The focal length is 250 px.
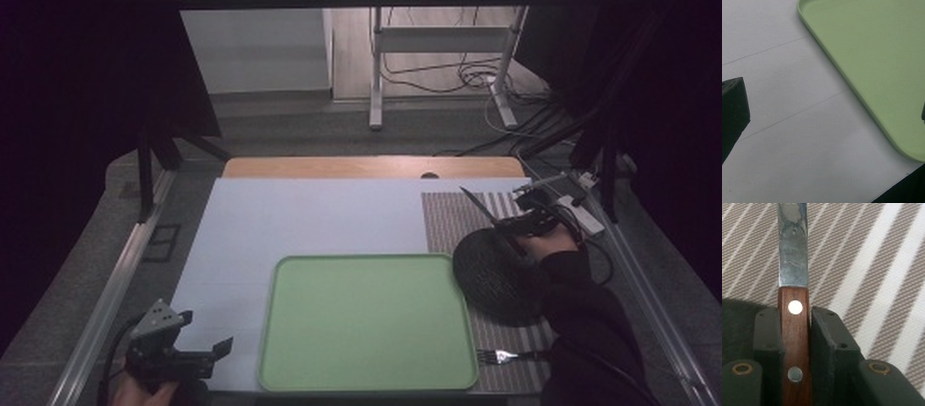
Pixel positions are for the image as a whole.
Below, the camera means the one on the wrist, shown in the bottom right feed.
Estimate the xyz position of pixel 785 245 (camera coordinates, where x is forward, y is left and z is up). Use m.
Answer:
(0.097, 0.015, 0.023)

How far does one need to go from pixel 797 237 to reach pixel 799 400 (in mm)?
60

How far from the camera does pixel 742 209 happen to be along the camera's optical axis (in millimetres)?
186

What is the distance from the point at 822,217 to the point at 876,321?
8.5 cm

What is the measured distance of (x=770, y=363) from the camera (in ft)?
0.233

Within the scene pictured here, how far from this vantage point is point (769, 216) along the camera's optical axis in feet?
0.610

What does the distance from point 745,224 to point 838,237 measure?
68mm

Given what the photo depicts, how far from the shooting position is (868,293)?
0.565 feet

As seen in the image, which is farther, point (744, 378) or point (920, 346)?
point (920, 346)

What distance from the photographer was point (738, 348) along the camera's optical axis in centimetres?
13.4

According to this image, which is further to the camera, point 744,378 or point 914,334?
point 914,334

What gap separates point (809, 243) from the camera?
18.1 centimetres

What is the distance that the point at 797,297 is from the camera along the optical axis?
3.70 inches

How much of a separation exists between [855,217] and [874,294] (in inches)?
2.35

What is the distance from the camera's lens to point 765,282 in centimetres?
16.7

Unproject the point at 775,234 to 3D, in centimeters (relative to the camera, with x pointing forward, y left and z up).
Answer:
(18.1, 3.5, 5.0)

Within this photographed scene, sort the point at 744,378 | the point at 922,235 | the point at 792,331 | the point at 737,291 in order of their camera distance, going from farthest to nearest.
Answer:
1. the point at 922,235
2. the point at 737,291
3. the point at 792,331
4. the point at 744,378
